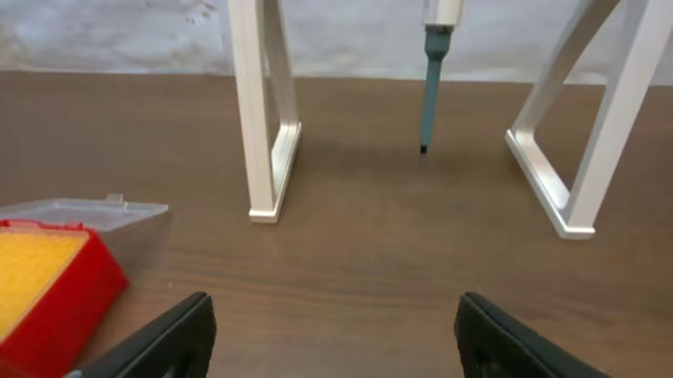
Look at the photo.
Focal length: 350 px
(1) my fingertips and the tip box near (x=47, y=278), less than 440 mm apart?
Solution: yep
